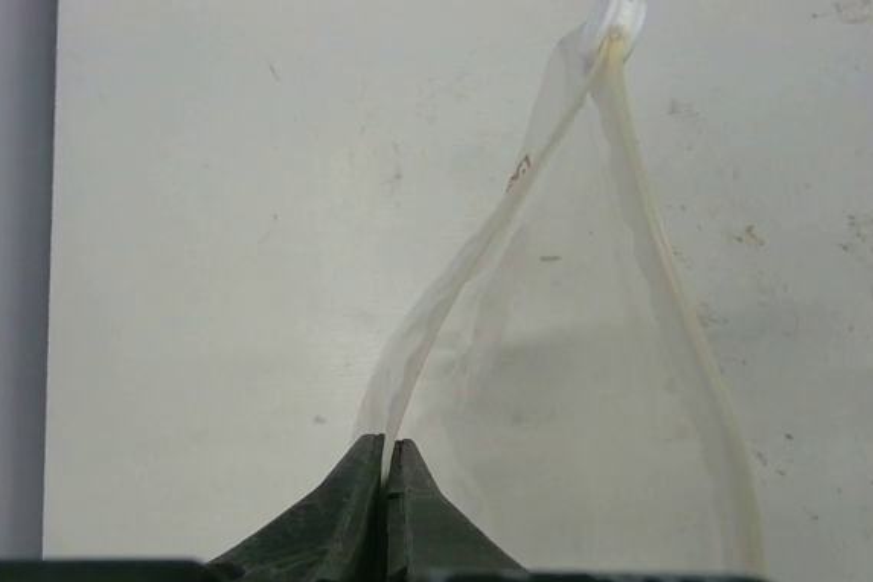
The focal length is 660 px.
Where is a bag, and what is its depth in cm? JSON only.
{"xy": [547, 377], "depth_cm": 42.1}
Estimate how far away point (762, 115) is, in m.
0.425
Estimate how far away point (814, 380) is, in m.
0.403
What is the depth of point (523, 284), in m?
0.432
